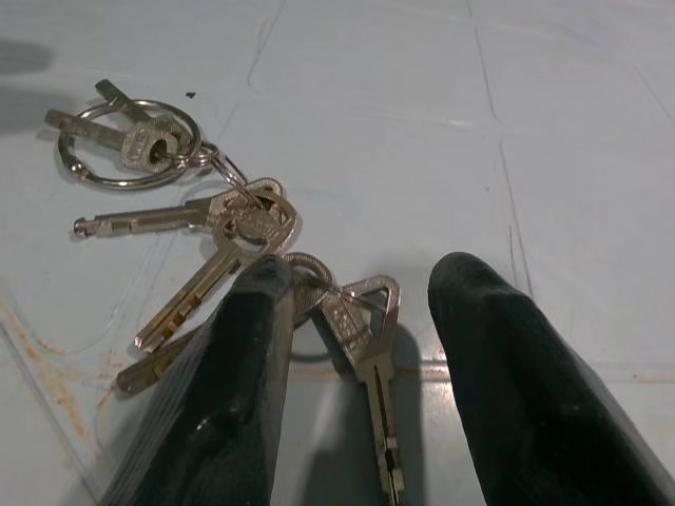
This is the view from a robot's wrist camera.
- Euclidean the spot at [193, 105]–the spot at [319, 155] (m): 0.048
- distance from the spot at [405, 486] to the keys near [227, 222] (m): 0.080
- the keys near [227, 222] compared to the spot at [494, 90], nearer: keys near [227, 222]
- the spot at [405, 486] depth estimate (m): 0.090
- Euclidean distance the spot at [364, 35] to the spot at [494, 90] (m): 0.068
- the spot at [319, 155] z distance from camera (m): 0.150
